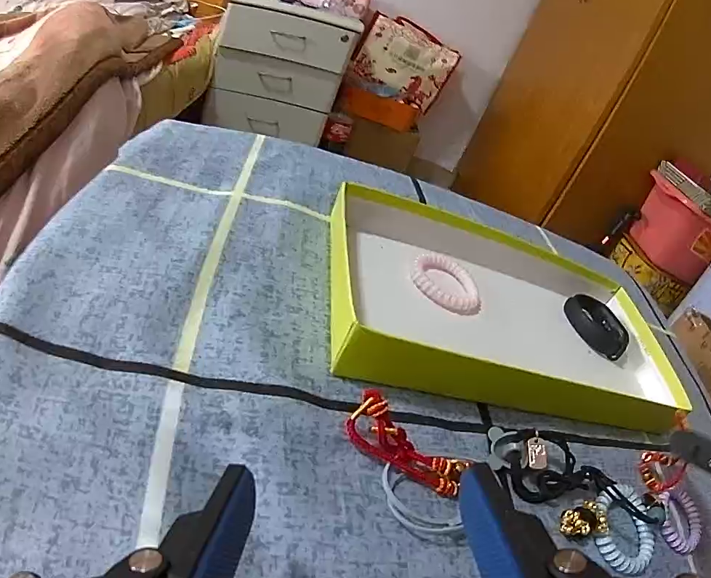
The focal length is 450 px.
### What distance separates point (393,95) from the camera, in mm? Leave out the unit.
1563

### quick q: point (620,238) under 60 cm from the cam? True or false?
False

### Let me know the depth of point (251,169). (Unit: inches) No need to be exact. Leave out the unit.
14

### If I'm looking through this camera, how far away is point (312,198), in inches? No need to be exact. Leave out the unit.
13

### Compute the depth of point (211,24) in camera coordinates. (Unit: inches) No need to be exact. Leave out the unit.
49

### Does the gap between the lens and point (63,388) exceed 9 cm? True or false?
True

